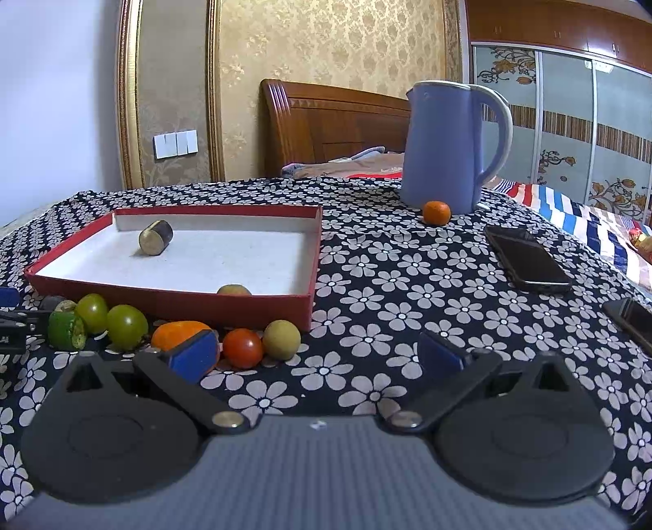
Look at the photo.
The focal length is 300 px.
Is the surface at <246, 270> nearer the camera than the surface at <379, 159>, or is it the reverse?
The surface at <246, 270>

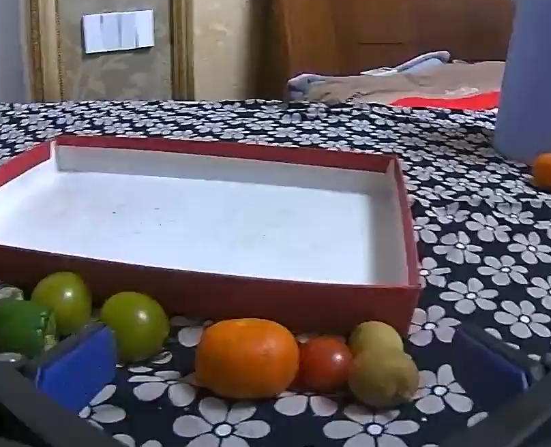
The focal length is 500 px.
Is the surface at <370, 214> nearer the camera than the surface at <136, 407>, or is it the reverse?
The surface at <136, 407>

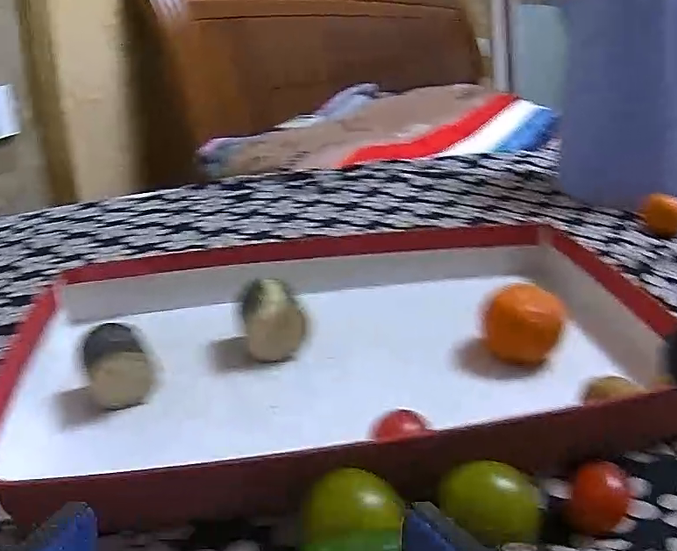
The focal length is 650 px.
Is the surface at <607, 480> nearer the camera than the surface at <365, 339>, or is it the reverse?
The surface at <607, 480>

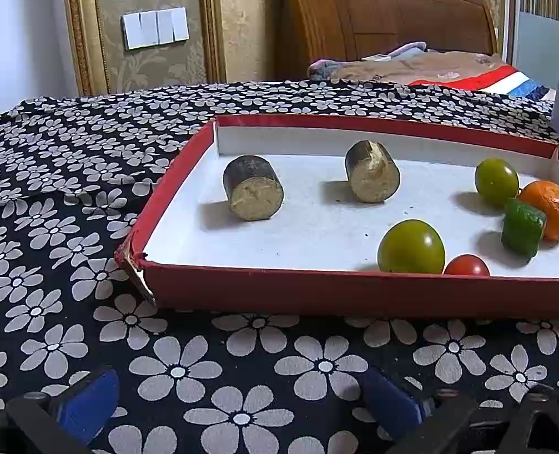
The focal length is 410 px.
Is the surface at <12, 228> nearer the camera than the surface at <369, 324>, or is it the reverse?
The surface at <369, 324>

